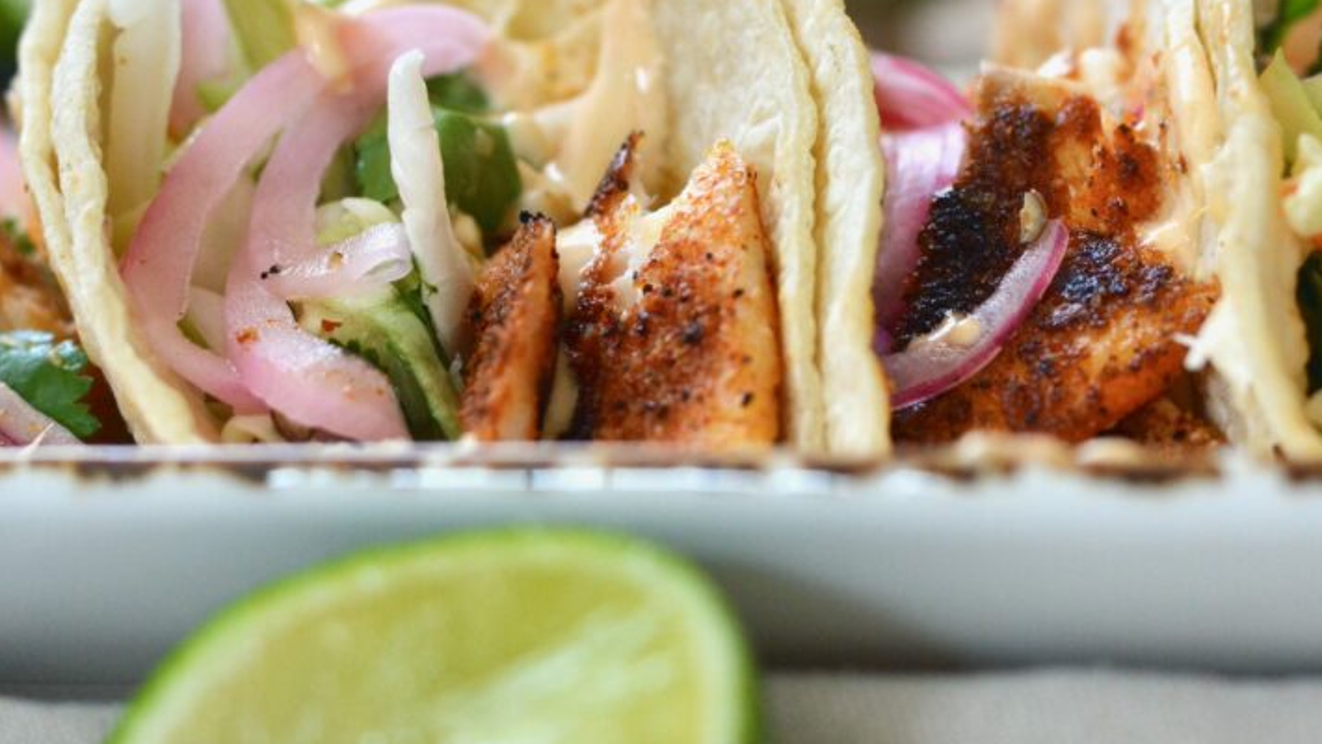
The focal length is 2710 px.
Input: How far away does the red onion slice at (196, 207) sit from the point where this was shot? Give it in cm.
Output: The red onion slice at (196, 207) sits about 24.3 centimetres away.
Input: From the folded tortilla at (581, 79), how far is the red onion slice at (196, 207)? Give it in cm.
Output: The distance is about 4.2 centimetres.
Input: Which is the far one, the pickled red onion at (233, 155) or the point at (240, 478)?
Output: Looks like the pickled red onion at (233, 155).
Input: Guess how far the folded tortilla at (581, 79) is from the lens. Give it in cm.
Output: Looks like 26.6 centimetres.
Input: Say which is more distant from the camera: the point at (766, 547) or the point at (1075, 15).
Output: The point at (1075, 15).
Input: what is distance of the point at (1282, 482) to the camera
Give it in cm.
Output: Estimated at 19.4 centimetres.
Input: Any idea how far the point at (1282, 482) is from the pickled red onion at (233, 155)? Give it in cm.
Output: Somewhere around 10.4 centimetres.
